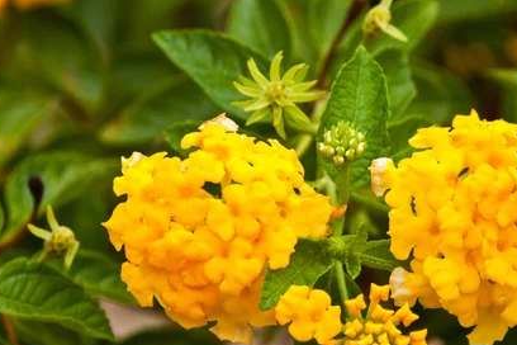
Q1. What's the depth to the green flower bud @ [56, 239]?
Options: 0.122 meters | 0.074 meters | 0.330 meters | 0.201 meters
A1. 0.330 meters

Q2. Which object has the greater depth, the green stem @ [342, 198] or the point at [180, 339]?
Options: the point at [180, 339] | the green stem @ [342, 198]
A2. the point at [180, 339]

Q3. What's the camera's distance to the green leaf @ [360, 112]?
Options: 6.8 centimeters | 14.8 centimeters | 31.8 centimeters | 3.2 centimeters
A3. 31.8 centimeters

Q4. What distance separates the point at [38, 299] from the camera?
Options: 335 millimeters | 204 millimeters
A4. 335 millimeters

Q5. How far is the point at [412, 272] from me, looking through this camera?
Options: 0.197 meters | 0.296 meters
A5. 0.296 meters

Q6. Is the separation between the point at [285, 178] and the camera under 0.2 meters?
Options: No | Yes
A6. No

